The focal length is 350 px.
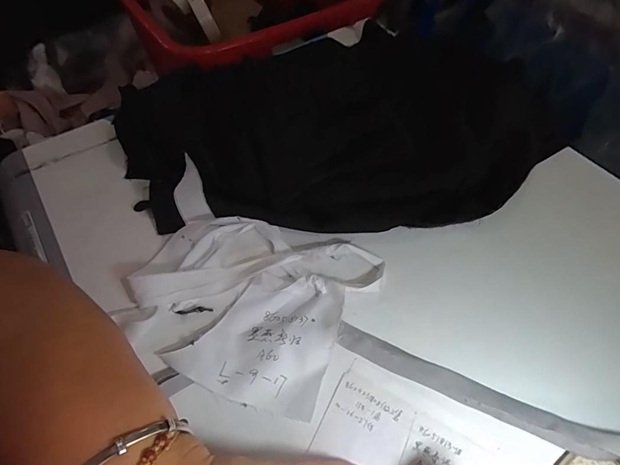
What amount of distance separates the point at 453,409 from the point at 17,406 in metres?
0.269

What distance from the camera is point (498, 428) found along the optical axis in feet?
0.815

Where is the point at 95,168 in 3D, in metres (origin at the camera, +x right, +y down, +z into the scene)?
(-0.224, -0.067, 0.371)

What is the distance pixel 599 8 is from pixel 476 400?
50.8 cm

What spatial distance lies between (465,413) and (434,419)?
23mm

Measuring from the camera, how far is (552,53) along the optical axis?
0.501m

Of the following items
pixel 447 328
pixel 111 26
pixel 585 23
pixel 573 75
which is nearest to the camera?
pixel 447 328

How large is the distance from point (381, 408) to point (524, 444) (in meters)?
0.099

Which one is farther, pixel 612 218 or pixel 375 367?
pixel 612 218

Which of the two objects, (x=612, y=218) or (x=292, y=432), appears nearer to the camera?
(x=292, y=432)

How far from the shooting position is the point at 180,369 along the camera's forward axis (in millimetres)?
258

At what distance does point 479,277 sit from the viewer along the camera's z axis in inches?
12.40

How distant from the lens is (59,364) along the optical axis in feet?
0.664

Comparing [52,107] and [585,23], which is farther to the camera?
[52,107]

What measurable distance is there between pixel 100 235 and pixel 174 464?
0.763 feet

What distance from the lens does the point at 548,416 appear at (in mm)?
247

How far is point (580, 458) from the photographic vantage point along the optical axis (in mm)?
238

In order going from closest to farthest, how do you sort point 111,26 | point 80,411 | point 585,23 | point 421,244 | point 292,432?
1. point 80,411
2. point 292,432
3. point 421,244
4. point 585,23
5. point 111,26

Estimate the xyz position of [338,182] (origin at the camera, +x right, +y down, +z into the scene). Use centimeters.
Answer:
(2.5, -4.4, 31.5)

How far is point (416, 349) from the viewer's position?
0.916ft

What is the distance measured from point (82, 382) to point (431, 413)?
0.224 meters

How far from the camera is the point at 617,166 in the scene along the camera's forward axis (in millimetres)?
522

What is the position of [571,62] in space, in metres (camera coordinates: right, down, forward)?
(0.371, -0.242, 0.503)
